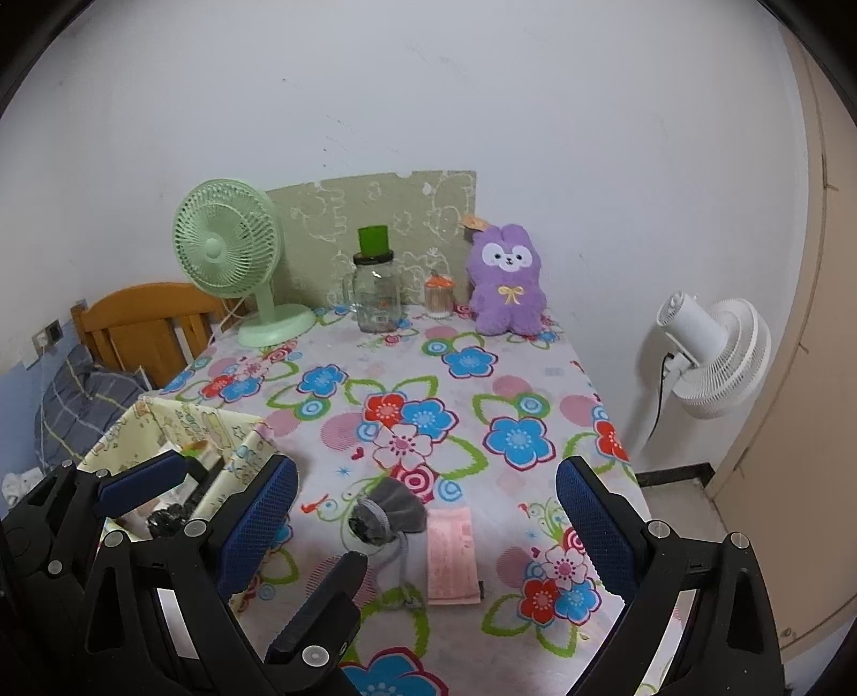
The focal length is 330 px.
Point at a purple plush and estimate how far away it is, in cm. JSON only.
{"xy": [506, 279], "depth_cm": 53.8}
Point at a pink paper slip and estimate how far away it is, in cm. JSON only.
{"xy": [451, 557], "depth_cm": 22.9}
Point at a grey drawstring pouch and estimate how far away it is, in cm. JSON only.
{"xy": [393, 515], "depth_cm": 24.3}
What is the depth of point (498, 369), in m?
0.472
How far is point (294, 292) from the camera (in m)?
0.710
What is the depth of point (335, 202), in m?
0.599
